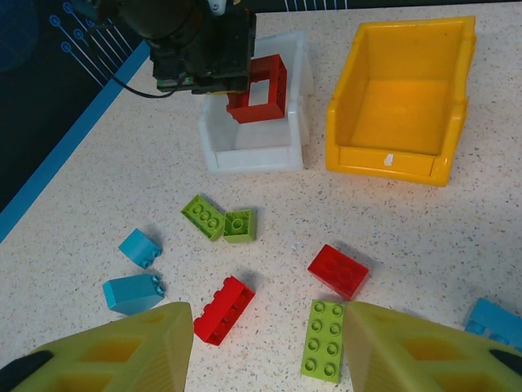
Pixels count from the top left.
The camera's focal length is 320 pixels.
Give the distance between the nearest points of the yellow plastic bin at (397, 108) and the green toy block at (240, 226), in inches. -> 3.7
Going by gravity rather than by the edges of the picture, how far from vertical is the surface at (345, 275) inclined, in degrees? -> 87
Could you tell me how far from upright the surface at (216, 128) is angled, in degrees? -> 4
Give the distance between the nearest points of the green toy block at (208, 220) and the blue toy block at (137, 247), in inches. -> 1.9
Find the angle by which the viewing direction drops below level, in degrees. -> 54
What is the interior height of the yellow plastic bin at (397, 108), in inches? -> 3.1
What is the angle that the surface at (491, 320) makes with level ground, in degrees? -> 2
